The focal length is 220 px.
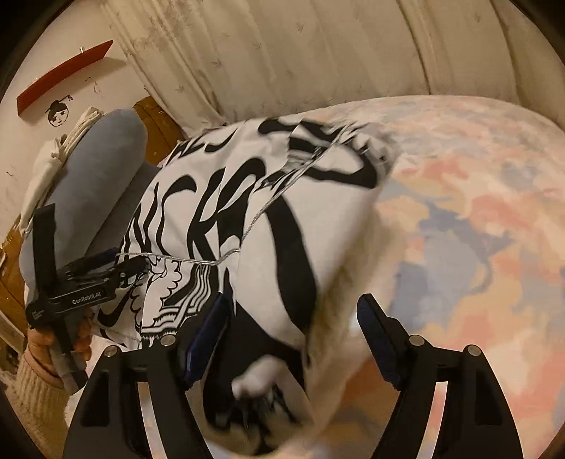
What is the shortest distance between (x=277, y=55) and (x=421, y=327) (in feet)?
4.46

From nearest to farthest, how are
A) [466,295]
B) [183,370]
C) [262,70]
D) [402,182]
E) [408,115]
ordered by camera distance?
[183,370] → [466,295] → [402,182] → [408,115] → [262,70]

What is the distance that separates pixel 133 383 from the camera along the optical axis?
60 millimetres

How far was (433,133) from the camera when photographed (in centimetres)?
53.5

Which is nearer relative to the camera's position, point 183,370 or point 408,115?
point 183,370

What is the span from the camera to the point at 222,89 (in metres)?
1.13

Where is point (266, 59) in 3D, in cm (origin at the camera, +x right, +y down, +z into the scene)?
(-12.5, -105.5, 91.8)

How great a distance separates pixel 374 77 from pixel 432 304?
1.15 meters

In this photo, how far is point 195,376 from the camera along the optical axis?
0.231 ft

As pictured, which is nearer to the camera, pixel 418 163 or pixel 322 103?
pixel 418 163

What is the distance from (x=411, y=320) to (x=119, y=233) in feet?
2.51

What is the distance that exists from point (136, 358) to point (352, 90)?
131.5cm

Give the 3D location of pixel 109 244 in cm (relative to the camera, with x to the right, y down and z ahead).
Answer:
(-53.7, 0.6, 49.6)

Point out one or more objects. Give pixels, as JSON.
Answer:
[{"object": "garment", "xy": [219, 198]}, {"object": "small face drawing", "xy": [58, 113]}, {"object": "red shelf", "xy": [64, 74]}]

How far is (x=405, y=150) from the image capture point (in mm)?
527

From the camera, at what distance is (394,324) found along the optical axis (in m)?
0.09

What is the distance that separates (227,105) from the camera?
1.22 meters

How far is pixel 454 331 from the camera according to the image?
0.22 meters
